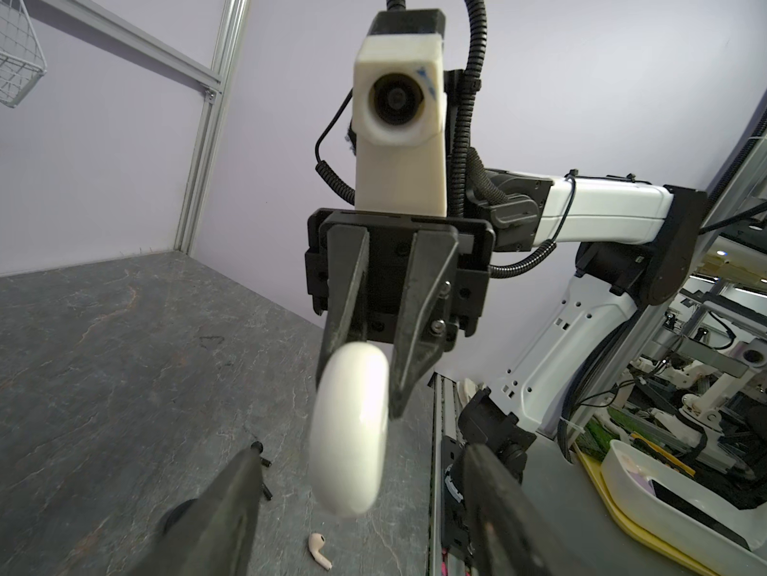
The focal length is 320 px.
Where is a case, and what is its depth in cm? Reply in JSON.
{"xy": [351, 428], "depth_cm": 8.6}
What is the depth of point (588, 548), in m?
0.477
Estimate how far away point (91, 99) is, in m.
0.542
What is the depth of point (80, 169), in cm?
56.8
